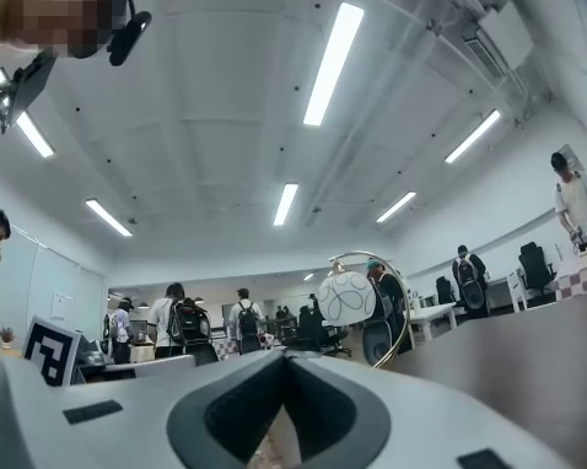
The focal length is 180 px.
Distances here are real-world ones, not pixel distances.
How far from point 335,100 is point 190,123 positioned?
212.9 cm

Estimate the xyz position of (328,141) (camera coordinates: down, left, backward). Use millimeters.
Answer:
(-1606, -606, -3062)

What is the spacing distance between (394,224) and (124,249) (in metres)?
7.747

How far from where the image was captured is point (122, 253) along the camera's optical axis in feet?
11.803

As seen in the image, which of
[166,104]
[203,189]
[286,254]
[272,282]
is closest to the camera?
[166,104]

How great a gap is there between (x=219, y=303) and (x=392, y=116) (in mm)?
6673

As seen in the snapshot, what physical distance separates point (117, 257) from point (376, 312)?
18.359ft

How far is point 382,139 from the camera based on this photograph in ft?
9.739

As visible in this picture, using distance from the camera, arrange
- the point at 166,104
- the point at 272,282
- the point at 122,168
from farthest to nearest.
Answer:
the point at 272,282, the point at 122,168, the point at 166,104

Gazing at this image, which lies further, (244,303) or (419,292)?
(419,292)

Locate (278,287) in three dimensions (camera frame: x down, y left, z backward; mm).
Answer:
(1728, 493, -5780)

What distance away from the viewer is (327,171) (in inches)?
144.96

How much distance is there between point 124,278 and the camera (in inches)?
134.69

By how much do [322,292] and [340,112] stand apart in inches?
119.42

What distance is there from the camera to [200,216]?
14.459 ft

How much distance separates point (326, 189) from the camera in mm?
4067

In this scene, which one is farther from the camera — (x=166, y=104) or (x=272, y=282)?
(x=272, y=282)

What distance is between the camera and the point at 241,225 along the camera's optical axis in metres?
4.694

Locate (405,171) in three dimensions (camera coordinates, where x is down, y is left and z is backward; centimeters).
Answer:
(-143.1, -245.2, -370.2)

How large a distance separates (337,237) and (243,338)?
12.704ft

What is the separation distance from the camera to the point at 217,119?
2.451 metres

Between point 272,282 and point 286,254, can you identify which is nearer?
point 286,254

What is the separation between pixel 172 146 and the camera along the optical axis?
2569 mm
